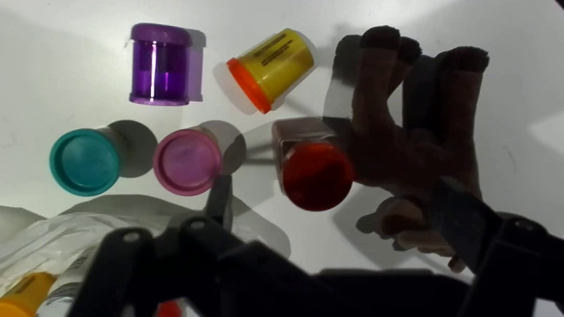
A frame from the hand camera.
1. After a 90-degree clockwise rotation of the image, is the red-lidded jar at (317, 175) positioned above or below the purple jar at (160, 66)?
Below
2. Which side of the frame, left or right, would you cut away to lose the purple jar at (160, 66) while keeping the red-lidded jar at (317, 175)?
Left
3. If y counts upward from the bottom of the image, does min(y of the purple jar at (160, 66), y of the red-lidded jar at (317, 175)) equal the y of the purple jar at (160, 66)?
No
